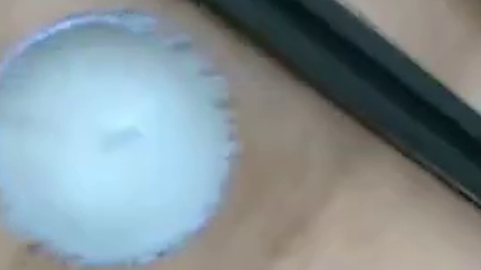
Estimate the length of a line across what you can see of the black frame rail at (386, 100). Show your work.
Physical size ≈ 2.2 cm
Opposite edges: (366, 127), (413, 65)
Size in the image = sqrt((413 - 366)^2 + (127 - 65)^2) = 78 px
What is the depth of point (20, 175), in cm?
14.1
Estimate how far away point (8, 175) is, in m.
0.14
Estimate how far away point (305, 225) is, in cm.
19.5
